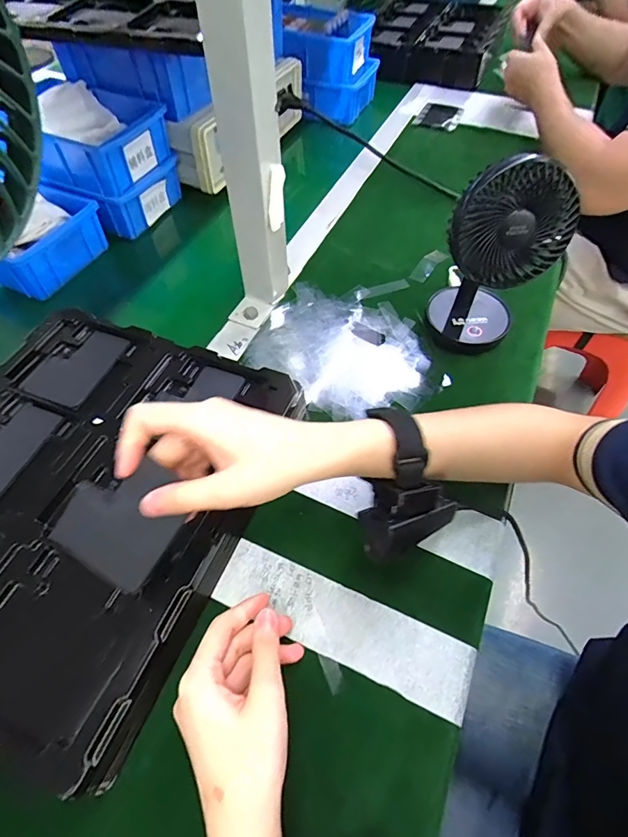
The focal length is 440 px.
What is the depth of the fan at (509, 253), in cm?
44.0
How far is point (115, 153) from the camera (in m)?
0.555
